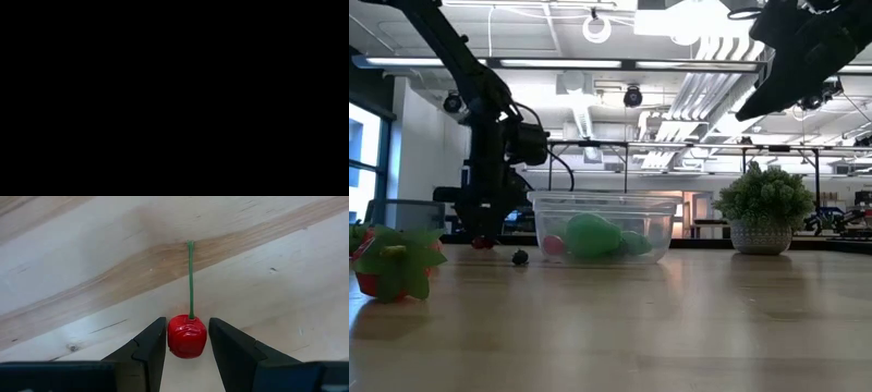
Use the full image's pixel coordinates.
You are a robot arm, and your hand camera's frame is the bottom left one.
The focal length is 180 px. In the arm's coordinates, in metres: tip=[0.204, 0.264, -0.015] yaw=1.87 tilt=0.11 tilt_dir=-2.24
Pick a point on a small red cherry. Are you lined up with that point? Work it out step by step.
Small red cherry: at (186, 338)
Where the gripper would land: (192, 326)
Error right in the picture ≈ -0.003 m
Error up in the picture ≈ -0.001 m
Picture right, in the arm's axes = (cos(yaw), sin(yaw)) = (cos(1.87), sin(1.87)) = (-0.295, 0.956)
Picture up, in the arm's axes = (-sin(yaw), cos(yaw)) = (-0.956, -0.295)
Move = error right * picture right + error up * picture up = -0.003 * (-0.295, 0.956) + (-0.001) * (-0.956, -0.295) = (0.002, -0.003) m
Goal = tip + move = (0.204, 0.264) + (0.002, -0.003) = (0.206, 0.261) m
Distance to move = sqrt(0.002^2 + (-0.003)^2) = 0.004 m
Lined up (within 0.02 m)? 0.004 < 0.02, so yes
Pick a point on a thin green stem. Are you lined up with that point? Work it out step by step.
Thin green stem: at (190, 277)
Where the gripper would land: (192, 326)
Error right in the picture ≈ -0.002 m
Error up in the picture ≈ 0.030 m
Picture right, in the arm's axes = (cos(yaw), sin(yaw)) = (cos(1.87), sin(1.87)) = (-0.295, 0.956)
Picture up, in the arm's axes = (-sin(yaw), cos(yaw)) = (-0.956, -0.295)
Move = error right * picture right + error up * picture up = -0.002 * (-0.295, 0.956) + 0.030 * (-0.956, -0.295) = (-0.028, -0.011) m
Goal = tip + move = (0.204, 0.264) + (-0.028, -0.011) = (0.176, 0.253) m
Distance to move = sqrt((-0.028)^2 + (-0.011)^2) = 0.030 m
Lined up (within 0.02 m)? 0.030 >= 0.02, so no
